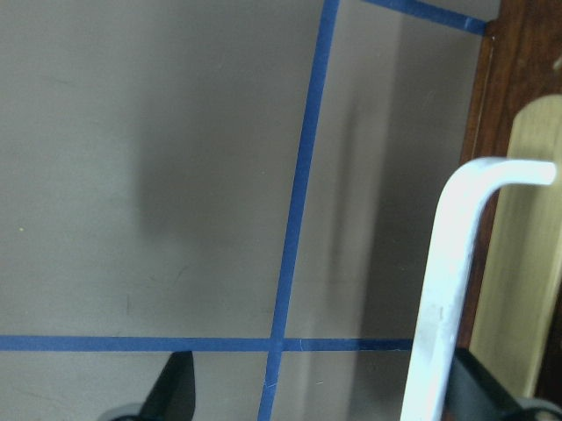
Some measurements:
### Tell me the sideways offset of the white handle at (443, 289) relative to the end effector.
0.041 m right.

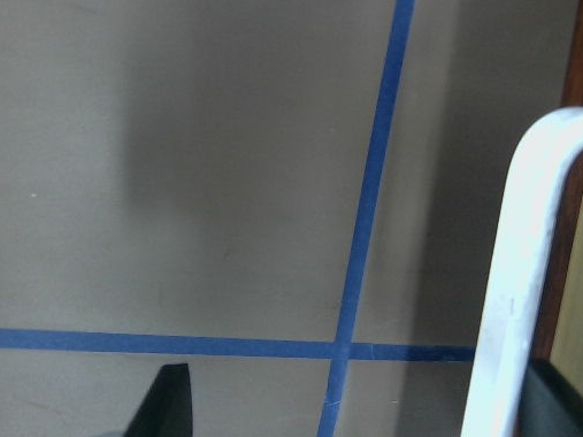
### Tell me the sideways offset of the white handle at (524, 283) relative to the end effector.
0.040 m right.

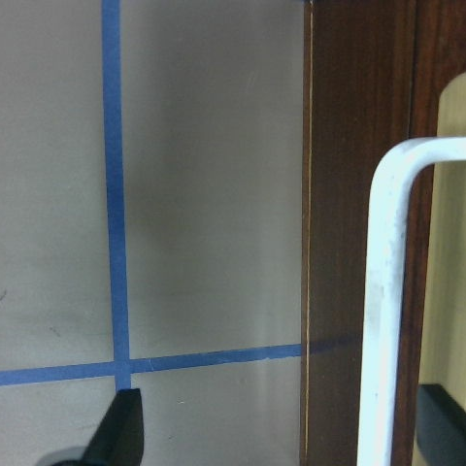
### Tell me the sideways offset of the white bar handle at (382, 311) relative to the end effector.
0.036 m right.

